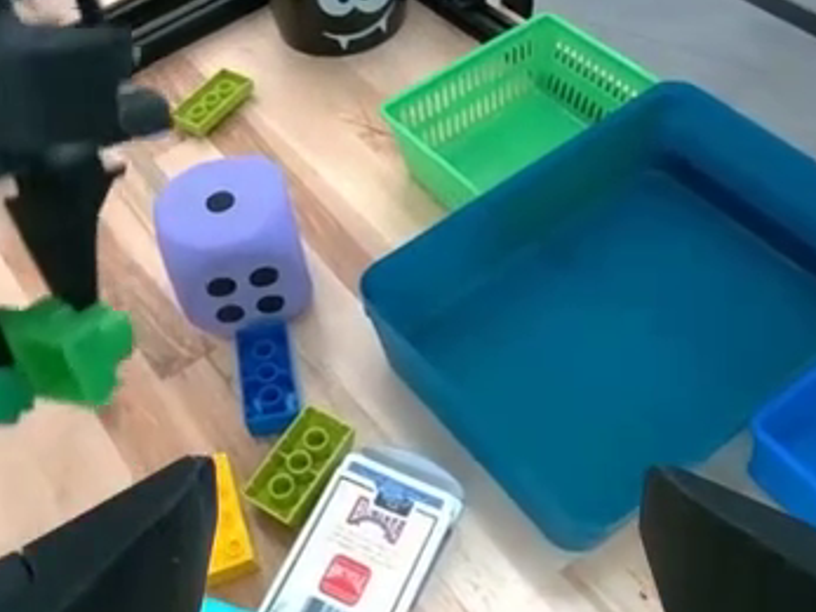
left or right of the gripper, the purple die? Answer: left
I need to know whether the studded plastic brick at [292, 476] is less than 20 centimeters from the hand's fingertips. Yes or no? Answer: no
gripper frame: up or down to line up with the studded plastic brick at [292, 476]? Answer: down
